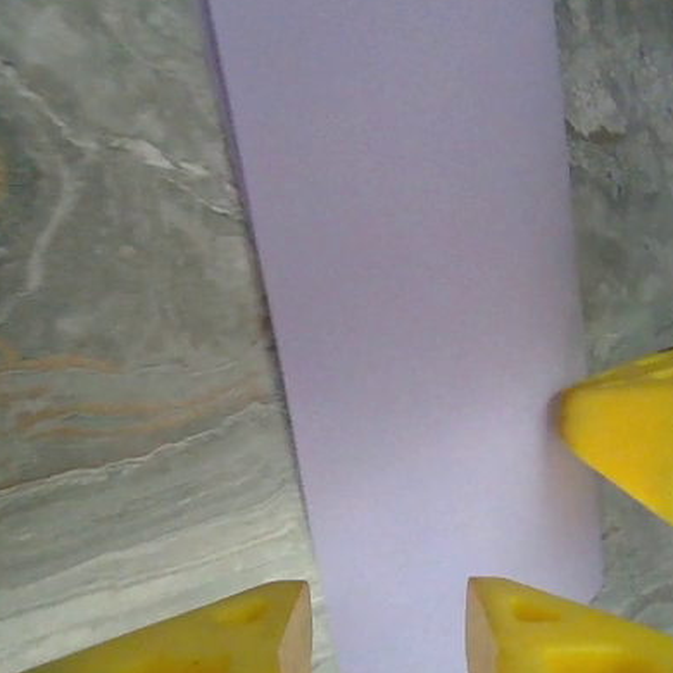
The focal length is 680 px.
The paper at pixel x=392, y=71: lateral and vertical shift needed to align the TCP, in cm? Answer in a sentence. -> Move 0.1cm right and 6.5cm up to align with the paper.
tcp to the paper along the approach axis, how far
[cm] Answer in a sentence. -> That'd be 9.1cm.
